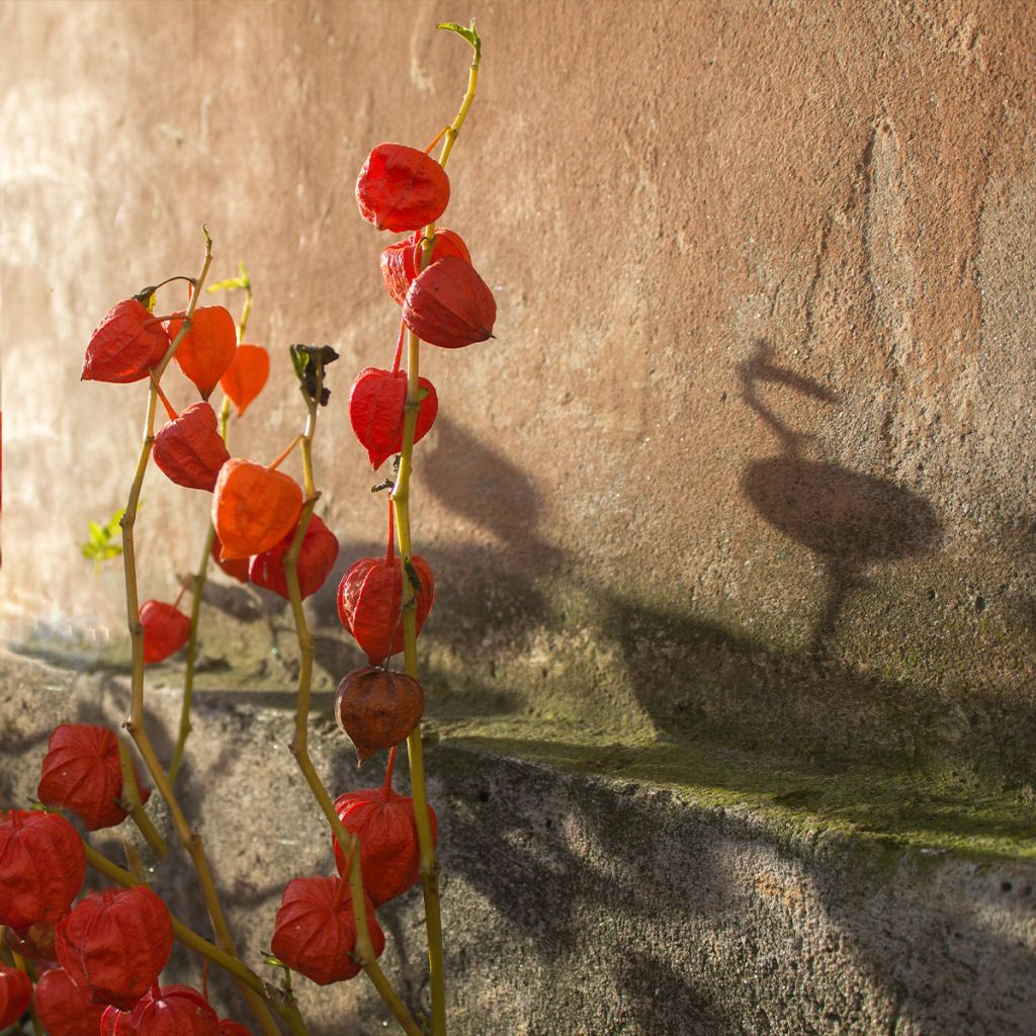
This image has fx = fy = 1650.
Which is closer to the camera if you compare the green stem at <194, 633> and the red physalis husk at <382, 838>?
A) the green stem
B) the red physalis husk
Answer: B) the red physalis husk
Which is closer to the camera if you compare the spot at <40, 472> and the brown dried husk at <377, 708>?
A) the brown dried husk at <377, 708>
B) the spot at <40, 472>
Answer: A) the brown dried husk at <377, 708>
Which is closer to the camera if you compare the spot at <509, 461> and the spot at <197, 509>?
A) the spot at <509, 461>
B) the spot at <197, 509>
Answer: A) the spot at <509, 461>
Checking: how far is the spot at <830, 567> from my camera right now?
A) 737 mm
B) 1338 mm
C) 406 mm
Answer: A) 737 mm
